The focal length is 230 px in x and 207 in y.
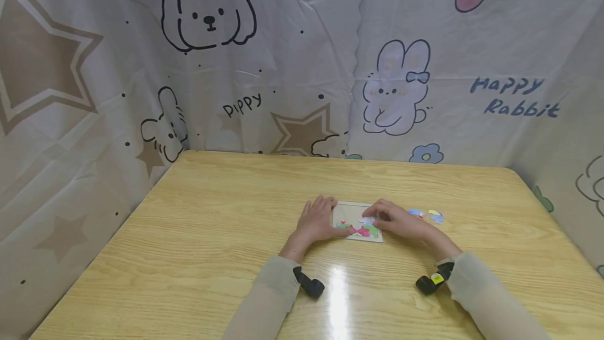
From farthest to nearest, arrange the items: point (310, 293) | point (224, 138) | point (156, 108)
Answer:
point (224, 138)
point (156, 108)
point (310, 293)

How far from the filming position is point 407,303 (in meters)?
0.410

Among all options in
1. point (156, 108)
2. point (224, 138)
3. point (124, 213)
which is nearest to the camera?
point (124, 213)

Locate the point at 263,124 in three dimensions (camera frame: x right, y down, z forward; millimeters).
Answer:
(-111, -144, 655)

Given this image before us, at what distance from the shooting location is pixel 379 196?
60.0 cm

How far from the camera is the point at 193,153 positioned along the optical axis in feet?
2.440

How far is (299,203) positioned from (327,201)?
73 millimetres

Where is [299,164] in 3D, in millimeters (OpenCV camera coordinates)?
(-10, -21, 703)

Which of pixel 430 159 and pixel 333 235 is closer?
pixel 333 235

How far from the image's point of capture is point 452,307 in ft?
1.325

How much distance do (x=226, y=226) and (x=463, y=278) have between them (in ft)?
1.526

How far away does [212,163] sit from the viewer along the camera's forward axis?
0.709m

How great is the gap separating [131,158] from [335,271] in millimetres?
538

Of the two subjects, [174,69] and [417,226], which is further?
[174,69]

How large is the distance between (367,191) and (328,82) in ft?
1.060

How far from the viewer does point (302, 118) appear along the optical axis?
0.631m

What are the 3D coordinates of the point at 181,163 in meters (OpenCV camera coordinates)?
(-0.367, -0.025, 0.706)

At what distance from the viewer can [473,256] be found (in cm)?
37.8

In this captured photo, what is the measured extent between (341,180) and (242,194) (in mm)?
273

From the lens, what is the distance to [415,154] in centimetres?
68.0

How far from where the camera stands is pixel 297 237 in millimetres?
441

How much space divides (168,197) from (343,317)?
0.509 metres

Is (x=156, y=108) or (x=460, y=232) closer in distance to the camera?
(x=460, y=232)
